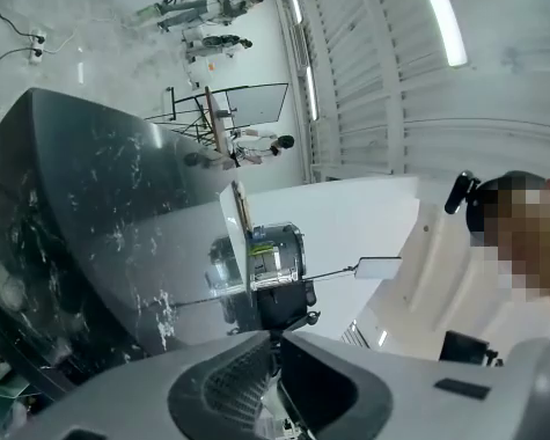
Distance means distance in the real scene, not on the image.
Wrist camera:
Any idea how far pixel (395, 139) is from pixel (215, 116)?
2.18 metres
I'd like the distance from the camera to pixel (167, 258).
0.10 metres
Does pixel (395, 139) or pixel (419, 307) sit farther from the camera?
Pixel (419, 307)
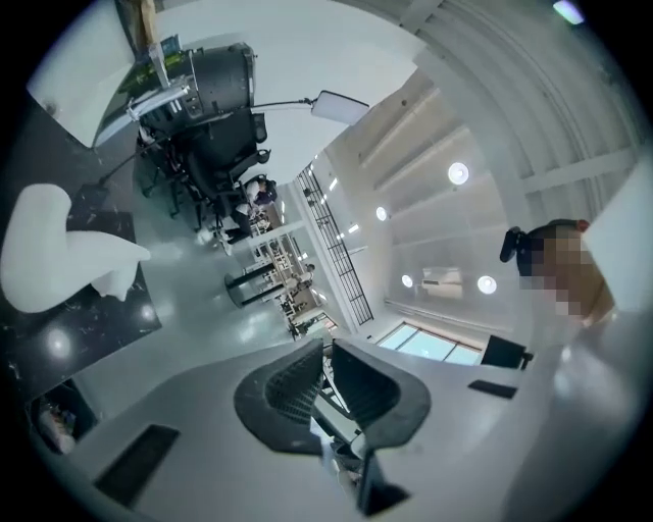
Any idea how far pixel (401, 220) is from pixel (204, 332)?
6.61 metres
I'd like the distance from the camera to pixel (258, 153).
1.43 metres
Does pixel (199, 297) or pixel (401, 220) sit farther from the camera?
Pixel (401, 220)
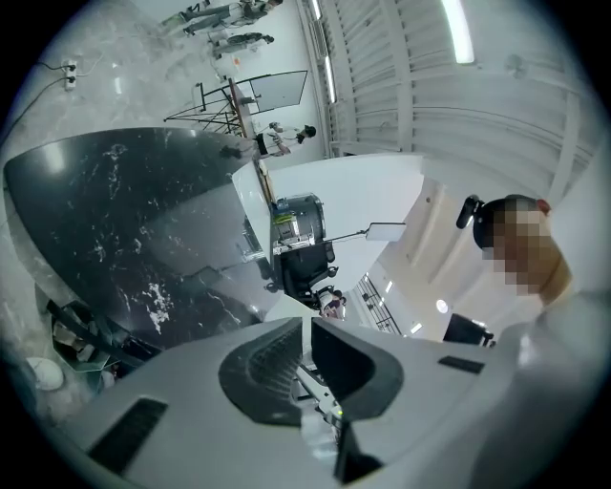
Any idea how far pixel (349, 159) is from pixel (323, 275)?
1.59 metres
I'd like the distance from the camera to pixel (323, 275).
2.16 metres
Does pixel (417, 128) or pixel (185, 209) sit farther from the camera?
Pixel (417, 128)
